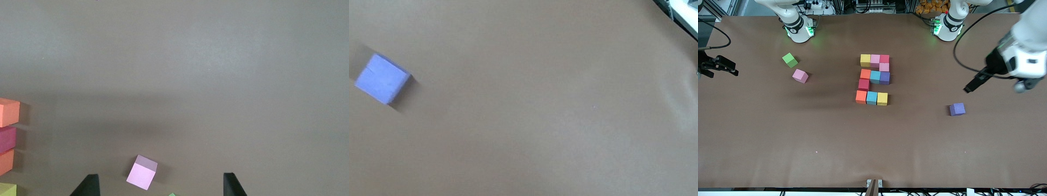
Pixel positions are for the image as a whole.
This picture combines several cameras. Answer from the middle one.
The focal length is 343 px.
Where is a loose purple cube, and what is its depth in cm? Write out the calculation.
Pixel: (382, 78)
Endpoints: (364, 67), (401, 92)
Span in the image = √((401 − 364)² + (92 − 67)²) = 45 px
Real span ≈ 6.8 cm
Distance = focal length × real span / span in the image = 343 × 6.8 / 45 = 51.8 cm
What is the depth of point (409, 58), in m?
0.605
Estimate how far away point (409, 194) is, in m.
0.639
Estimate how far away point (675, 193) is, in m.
0.709
